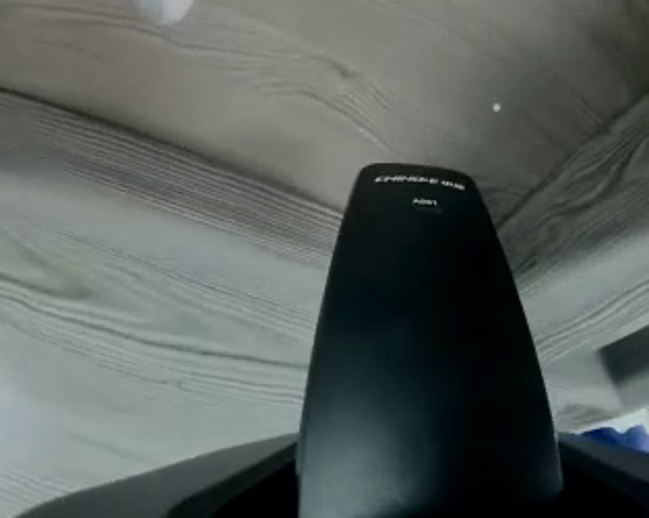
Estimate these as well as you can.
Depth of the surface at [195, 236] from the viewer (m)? roughly 0.195 m
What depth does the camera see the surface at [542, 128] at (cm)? roughly 16.0 cm
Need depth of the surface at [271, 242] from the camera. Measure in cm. roughly 21.0 cm
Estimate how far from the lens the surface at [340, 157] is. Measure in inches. roughly 8.4 in
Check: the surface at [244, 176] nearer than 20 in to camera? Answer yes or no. yes
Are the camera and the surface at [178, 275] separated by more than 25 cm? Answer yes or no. no
